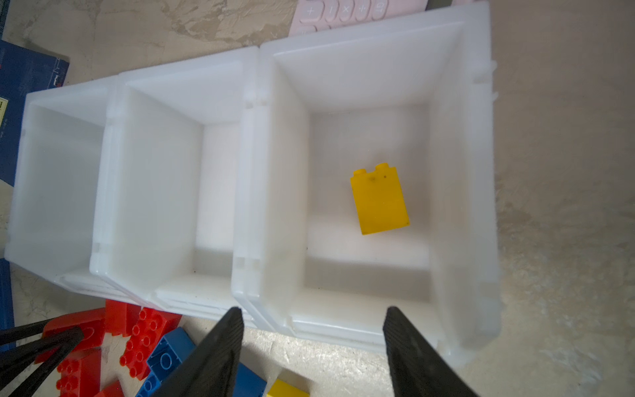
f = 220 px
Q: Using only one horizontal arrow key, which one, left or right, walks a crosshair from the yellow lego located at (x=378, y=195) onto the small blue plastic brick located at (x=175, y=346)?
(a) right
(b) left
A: b
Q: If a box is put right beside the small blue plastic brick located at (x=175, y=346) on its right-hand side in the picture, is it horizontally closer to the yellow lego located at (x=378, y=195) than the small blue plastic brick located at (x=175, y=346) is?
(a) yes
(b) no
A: a
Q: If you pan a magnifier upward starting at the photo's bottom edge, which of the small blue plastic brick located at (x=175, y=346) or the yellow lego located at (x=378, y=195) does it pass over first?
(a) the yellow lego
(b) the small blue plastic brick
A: b
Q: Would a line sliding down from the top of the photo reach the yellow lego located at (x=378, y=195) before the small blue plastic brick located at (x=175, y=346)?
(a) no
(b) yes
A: b
